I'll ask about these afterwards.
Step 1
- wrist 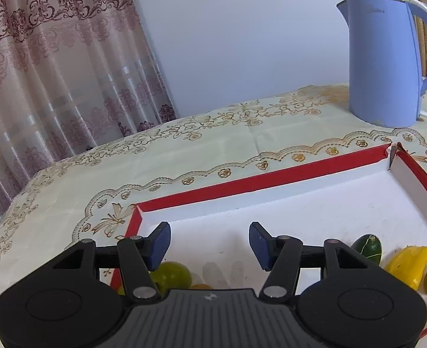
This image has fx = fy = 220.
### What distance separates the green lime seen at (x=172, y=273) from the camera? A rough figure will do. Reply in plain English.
Close to 6 inches.

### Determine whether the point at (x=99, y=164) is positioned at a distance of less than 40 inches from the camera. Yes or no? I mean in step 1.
Yes.

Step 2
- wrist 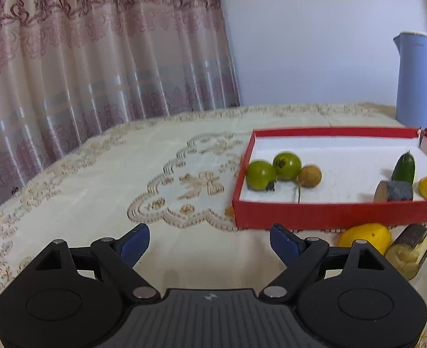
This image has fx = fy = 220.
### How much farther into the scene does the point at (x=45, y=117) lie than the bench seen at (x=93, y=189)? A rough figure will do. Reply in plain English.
Looks like 12 inches.

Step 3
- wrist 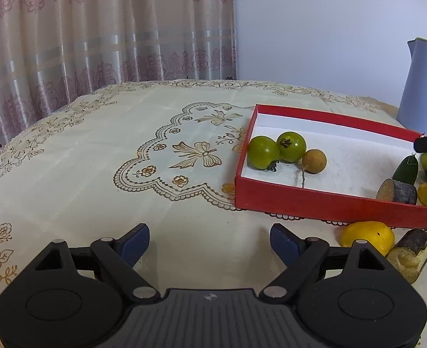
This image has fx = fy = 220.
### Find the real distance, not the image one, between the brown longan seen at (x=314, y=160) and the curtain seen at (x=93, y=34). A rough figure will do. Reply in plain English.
Estimated: 36 inches.

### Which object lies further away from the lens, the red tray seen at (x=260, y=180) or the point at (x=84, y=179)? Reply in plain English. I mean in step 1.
Probably the point at (x=84, y=179).

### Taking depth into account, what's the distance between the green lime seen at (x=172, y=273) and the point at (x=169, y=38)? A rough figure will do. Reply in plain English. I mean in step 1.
Somewhere around 46 inches.

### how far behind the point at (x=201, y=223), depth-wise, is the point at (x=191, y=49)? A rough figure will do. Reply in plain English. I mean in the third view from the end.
The point at (x=191, y=49) is farther by 31 inches.

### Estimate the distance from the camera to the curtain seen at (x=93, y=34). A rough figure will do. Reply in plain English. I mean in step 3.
About 26 inches from the camera.

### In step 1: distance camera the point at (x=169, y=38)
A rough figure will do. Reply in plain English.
It's 40 inches away.

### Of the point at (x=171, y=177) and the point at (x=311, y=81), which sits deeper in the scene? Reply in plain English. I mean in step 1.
Probably the point at (x=311, y=81).

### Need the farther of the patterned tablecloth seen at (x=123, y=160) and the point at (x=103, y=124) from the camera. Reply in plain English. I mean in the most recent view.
That's the point at (x=103, y=124).

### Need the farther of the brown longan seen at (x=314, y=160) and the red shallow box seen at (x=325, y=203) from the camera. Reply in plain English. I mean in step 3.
The brown longan is the more distant one.

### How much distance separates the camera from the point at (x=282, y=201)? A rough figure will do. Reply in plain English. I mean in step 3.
7 inches, roughly.

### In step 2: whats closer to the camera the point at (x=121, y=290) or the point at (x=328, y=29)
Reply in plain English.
The point at (x=121, y=290), by the look of it.

